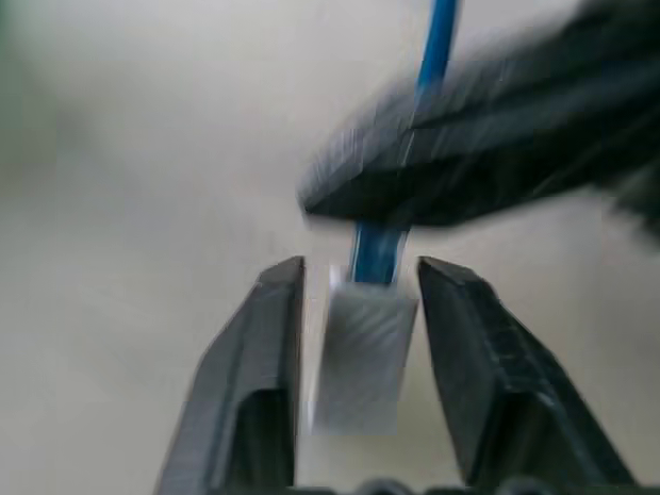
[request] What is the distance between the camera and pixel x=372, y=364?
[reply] Approx. 99 millimetres.
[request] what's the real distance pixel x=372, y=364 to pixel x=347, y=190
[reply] Approx. 42 millimetres.
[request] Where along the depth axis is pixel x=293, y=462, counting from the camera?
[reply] Approx. 72 millimetres.
